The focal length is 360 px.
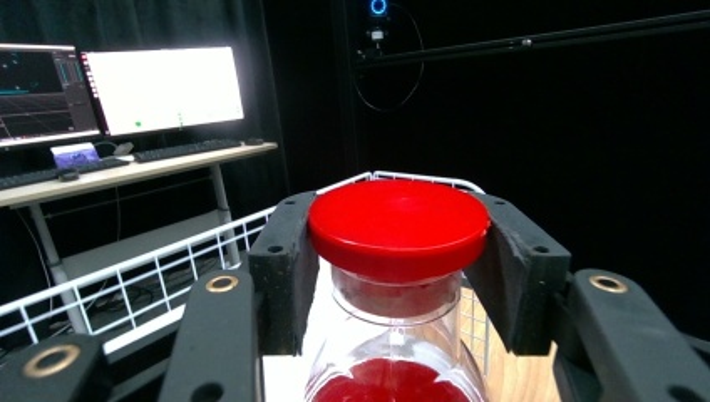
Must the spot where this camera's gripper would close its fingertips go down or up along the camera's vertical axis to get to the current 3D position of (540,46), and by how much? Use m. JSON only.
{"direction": "up", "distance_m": 0.453}

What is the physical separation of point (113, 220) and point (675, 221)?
84.01 inches

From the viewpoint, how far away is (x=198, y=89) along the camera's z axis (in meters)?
1.695

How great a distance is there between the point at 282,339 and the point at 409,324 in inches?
1.06

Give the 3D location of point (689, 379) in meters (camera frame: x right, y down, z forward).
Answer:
(0.044, 0.023, 0.048)

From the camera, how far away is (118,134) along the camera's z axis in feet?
4.971

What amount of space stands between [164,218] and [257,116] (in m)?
0.720

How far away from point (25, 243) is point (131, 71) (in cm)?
85.7

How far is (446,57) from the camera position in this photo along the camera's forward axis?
126.6 centimetres

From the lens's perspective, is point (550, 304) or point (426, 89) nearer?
point (550, 304)

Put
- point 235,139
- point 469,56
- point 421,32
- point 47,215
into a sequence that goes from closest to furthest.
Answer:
point 469,56
point 421,32
point 47,215
point 235,139

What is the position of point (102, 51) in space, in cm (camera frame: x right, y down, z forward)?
(-101.4, -60.4, 144.8)

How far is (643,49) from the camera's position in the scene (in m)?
0.918

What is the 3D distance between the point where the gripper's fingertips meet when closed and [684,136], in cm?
115.7

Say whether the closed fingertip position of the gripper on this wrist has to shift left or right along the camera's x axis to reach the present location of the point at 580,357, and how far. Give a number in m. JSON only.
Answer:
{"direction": "right", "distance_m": 0.030}

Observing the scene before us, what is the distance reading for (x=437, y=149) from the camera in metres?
1.406

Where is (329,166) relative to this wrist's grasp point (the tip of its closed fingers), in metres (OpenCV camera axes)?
(-0.130, -0.166, 1.556)

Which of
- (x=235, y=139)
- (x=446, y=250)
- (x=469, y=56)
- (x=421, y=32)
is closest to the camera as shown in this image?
(x=446, y=250)

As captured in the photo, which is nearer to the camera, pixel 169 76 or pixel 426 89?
pixel 426 89

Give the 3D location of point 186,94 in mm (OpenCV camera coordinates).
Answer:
(-776, -492, 1666)

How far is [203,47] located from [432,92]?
1097 millimetres

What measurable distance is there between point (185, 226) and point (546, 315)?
1933 millimetres

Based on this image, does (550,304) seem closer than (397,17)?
Yes

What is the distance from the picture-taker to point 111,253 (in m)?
1.575

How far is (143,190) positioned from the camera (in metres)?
1.771

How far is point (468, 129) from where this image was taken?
1.301 metres

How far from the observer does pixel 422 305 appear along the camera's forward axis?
0.072 meters
